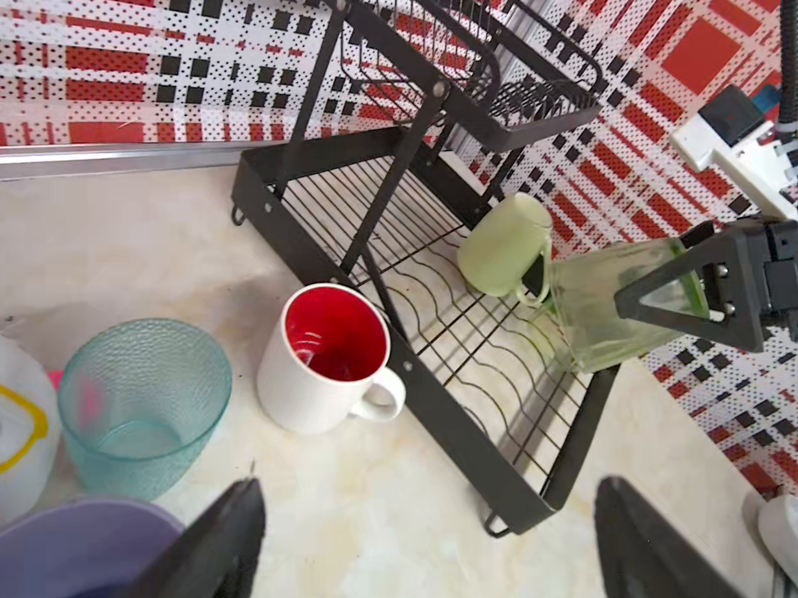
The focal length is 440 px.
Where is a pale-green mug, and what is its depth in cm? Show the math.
Position in the image: (505, 243)
Edge pixels: (498, 297), (517, 193)
Size in the image = √((517 - 498)² + (297 - 193)²) = 106 px
Physical size ≈ 12.3 cm
Depth = focal length × physical size / size in the image = 440 × 12.3 / 106 = 51.1 cm
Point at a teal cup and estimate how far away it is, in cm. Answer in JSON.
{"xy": [143, 403], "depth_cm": 28.7}
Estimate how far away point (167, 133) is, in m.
0.509
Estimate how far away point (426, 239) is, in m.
0.588
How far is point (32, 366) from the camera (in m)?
0.241
